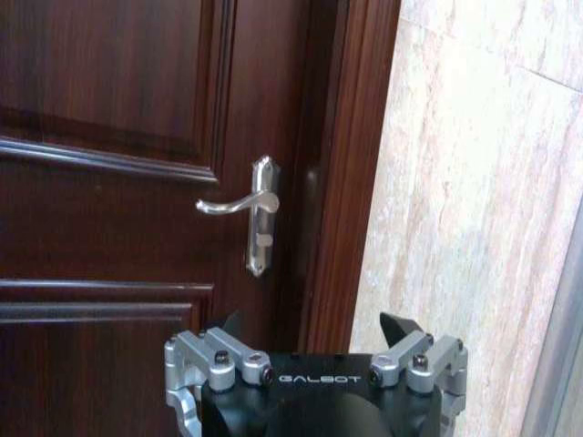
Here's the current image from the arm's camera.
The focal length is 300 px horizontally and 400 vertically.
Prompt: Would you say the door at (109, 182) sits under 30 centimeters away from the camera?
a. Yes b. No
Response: b

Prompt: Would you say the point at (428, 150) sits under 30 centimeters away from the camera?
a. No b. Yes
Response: a

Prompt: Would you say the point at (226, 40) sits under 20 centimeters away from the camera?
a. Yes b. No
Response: b

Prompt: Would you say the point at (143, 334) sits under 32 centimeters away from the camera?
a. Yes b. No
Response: b

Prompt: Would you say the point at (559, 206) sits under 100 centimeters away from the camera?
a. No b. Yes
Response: b

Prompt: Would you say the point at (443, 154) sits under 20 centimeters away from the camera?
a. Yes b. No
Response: b

